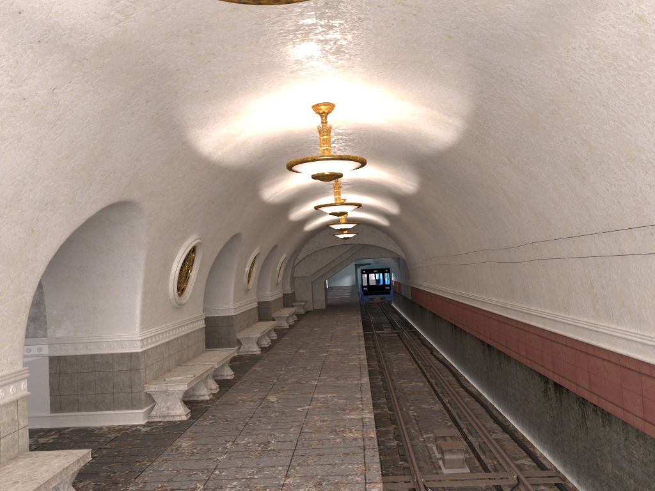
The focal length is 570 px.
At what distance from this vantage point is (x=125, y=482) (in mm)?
5510

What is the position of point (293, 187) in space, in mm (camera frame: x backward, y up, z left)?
(-12458, 1285, 752)

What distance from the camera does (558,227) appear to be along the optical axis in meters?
6.53

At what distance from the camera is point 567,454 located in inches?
298

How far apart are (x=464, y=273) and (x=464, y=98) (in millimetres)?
7955

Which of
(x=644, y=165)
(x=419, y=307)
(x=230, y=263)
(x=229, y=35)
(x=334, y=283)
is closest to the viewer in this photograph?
(x=644, y=165)

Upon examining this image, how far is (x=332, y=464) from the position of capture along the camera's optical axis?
18.7 feet

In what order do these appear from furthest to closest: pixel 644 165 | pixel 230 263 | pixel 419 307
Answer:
pixel 419 307, pixel 230 263, pixel 644 165

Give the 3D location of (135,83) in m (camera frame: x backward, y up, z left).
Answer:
(-4.66, 1.33, 1.58)

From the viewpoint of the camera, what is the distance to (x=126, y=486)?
539cm

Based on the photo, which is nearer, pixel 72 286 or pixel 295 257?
pixel 72 286

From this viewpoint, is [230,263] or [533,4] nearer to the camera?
[533,4]

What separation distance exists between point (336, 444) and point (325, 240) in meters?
20.1

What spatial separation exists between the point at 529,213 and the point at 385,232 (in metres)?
18.1

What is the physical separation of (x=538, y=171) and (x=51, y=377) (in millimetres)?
6823

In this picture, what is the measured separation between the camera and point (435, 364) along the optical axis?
16870 millimetres

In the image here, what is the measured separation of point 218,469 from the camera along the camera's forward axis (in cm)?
573

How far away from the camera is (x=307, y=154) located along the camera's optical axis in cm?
981

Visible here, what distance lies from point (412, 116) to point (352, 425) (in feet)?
12.9

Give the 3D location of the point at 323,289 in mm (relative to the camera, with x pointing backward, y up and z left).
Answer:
(-28678, -2247, 178)

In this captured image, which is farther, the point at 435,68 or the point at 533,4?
the point at 435,68

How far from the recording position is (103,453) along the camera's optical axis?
6471 mm

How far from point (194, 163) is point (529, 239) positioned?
4.57 metres
